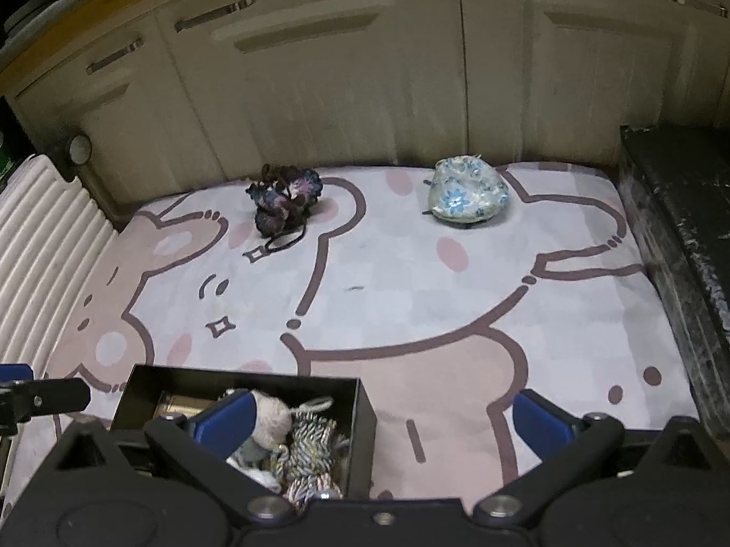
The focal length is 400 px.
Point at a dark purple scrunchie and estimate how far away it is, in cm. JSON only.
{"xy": [283, 203], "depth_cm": 42.1}
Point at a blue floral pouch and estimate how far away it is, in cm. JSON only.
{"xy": [467, 189], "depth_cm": 40.6}
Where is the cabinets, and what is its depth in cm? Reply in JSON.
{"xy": [326, 59], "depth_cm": 38.1}
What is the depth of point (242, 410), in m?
0.112
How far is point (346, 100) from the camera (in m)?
0.424
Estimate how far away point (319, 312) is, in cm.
36.5
